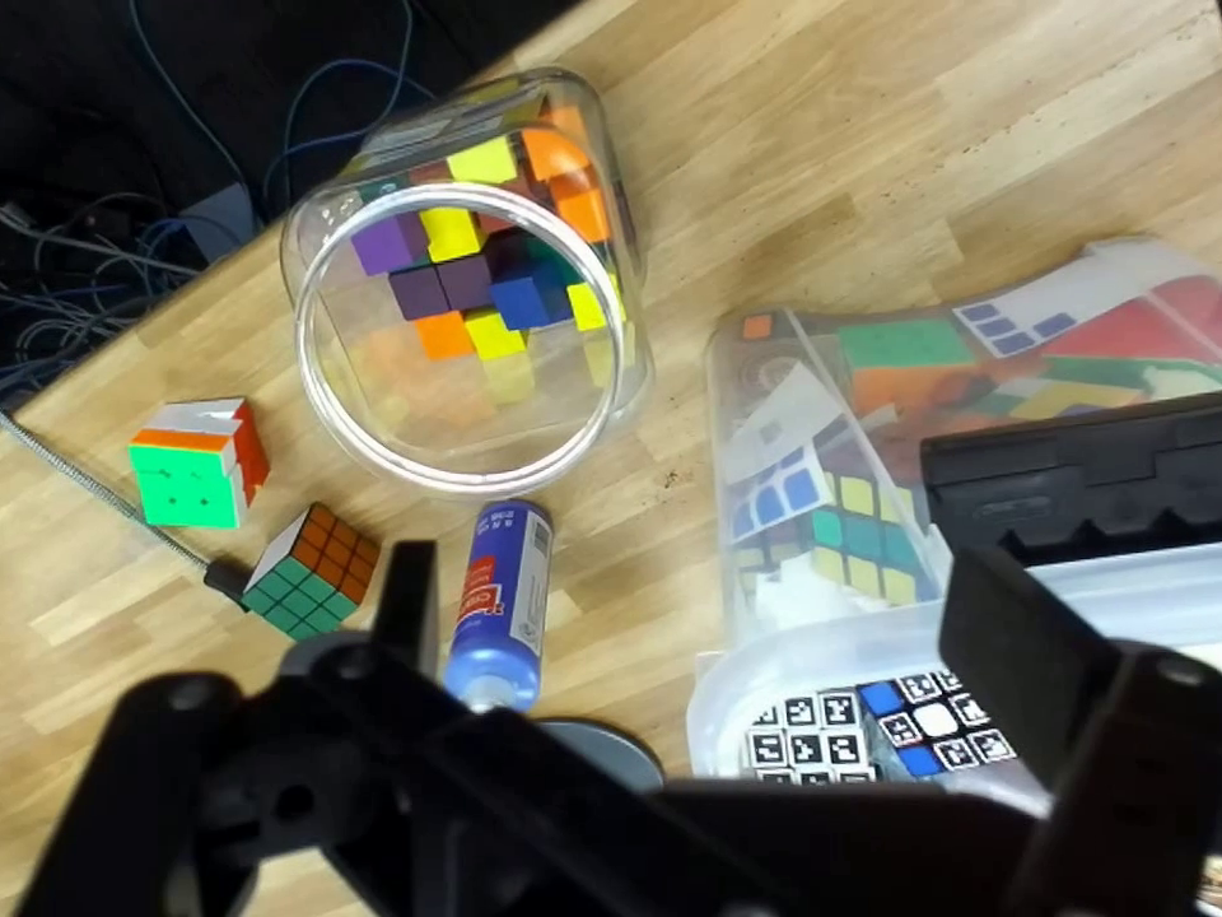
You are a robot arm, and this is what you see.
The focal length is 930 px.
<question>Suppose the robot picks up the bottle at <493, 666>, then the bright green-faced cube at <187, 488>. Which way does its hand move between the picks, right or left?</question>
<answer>left</answer>
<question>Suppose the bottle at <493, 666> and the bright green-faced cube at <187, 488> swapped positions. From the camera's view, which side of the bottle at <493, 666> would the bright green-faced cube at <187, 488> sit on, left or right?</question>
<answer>right</answer>
